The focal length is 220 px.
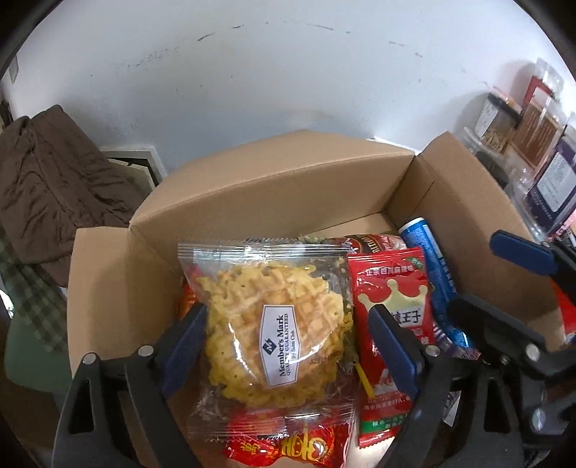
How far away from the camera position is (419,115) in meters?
0.257

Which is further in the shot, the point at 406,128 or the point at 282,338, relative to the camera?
the point at 406,128

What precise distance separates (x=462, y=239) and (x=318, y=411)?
165 millimetres

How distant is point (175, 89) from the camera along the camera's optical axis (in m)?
0.333

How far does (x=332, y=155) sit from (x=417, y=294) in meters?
0.118

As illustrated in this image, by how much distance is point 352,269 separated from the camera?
0.454 ft

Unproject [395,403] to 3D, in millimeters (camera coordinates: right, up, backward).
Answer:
(65, -96, -95)

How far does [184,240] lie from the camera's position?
146mm

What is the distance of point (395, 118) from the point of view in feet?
0.917

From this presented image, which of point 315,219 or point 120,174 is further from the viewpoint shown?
point 120,174

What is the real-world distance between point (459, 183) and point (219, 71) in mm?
396

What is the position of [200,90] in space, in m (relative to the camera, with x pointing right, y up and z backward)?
(-0.168, 0.297, -0.329)

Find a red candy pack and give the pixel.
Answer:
(288, 446)

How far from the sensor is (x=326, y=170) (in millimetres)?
147

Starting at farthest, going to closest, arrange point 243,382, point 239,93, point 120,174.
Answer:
1. point 120,174
2. point 239,93
3. point 243,382

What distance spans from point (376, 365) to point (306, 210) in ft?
0.411

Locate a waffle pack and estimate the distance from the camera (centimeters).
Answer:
[277, 324], 10.4 centimeters

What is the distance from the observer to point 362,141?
0.663ft

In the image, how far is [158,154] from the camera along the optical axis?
1.683 feet
